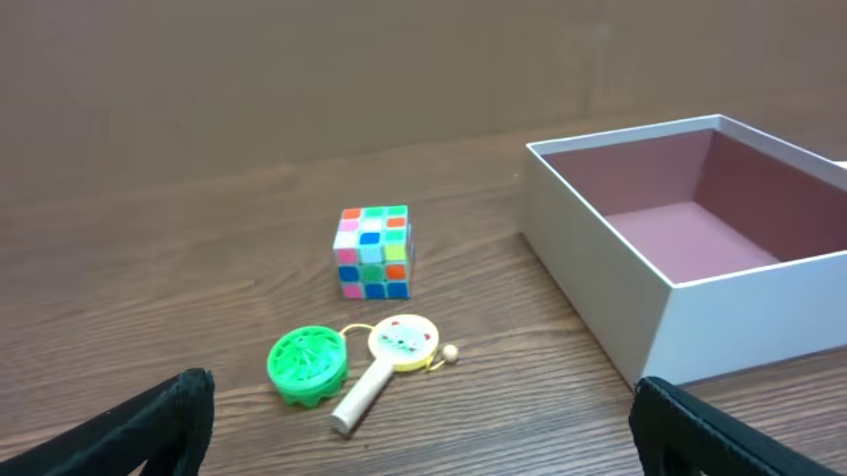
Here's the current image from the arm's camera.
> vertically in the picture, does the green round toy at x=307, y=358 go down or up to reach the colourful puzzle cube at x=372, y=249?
up
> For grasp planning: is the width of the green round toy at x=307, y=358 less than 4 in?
Yes.
